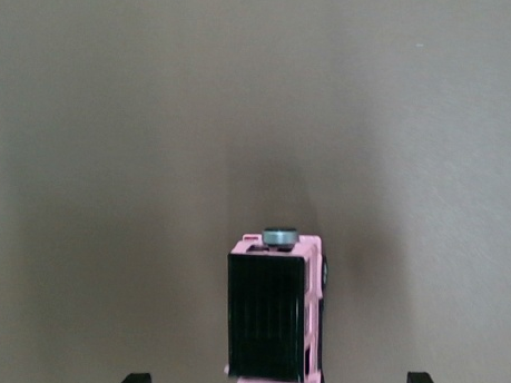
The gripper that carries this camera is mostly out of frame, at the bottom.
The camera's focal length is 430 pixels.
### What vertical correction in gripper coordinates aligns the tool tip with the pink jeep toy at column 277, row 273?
Up by 3.1 cm.

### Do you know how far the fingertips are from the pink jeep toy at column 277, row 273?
5.8 cm.

